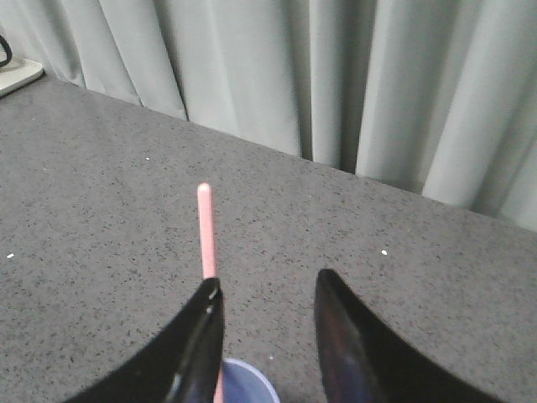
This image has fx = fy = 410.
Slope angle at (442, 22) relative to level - 89 degrees
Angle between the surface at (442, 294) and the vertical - 90 degrees
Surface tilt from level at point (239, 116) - 87 degrees
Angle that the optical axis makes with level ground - 43 degrees
